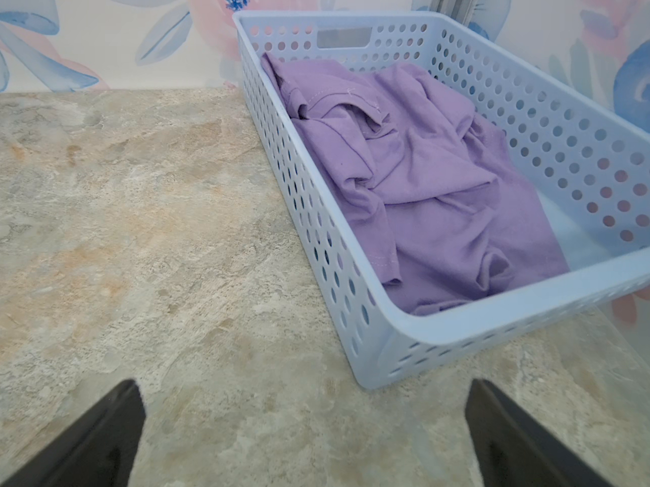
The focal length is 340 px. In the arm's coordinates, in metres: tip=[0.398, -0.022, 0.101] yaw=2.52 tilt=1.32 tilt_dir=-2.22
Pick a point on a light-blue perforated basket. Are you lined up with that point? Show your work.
Light-blue perforated basket: at (318, 226)
Spot straight below the gripper: (295, 481)
Offset right in the image ~ 0.006 m
Offset up in the image ~ 0.103 m
Image right, in the arm's axes = (cos(yaw), sin(yaw)) = (cos(2.52), sin(2.52)) = (-0.813, 0.582)
Image up, in the arm's axes = (-sin(yaw), cos(yaw)) = (-0.582, -0.813)
Move = offset right * image right + offset up * image up = 0.006 * (-0.813, 0.582) + 0.103 * (-0.582, -0.813) = (-0.065, -0.080) m
Target = tip + move = (0.398, -0.022) + (-0.065, -0.080) = (0.333, -0.102) m
Length of the move = sqrt((-0.065)**2 + (-0.080)**2) = 0.103 m
Lined up (within 0.02 m)? 0.103 >= 0.02, so no
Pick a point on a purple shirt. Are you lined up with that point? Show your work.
Purple shirt: at (423, 184)
Spot straight below the gripper: (295, 481)
Offset right in the image ~ 0.093 m
Offset up in the image ~ 0.175 m
Image right, in the arm's axes = (cos(yaw), sin(yaw)) = (cos(2.52), sin(2.52)) = (-0.813, 0.582)
Image up, in the arm's axes = (-sin(yaw), cos(yaw)) = (-0.582, -0.813)
Move = offset right * image right + offset up * image up = 0.093 * (-0.813, 0.582) + 0.175 * (-0.582, -0.813) = (-0.177, -0.088) m
Target = tip + move = (0.398, -0.022) + (-0.177, -0.088) = (0.221, -0.110) m
Length of the move = sqrt((-0.177)**2 + (-0.088)**2) = 0.198 m
Lined up (within 0.02 m)? 0.198 >= 0.02, so no
